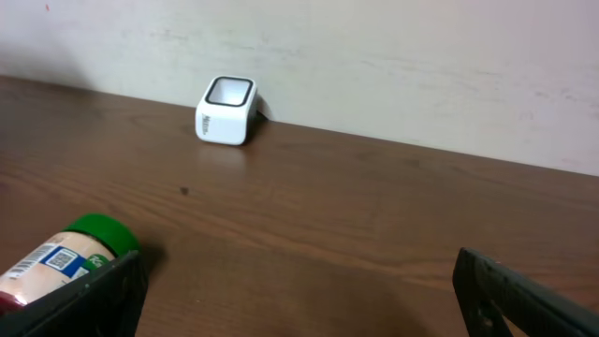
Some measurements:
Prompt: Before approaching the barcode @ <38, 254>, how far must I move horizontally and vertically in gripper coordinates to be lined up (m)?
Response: 0.184 m left / 0.074 m down

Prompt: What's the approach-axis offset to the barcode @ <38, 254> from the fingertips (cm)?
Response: 9.6 cm

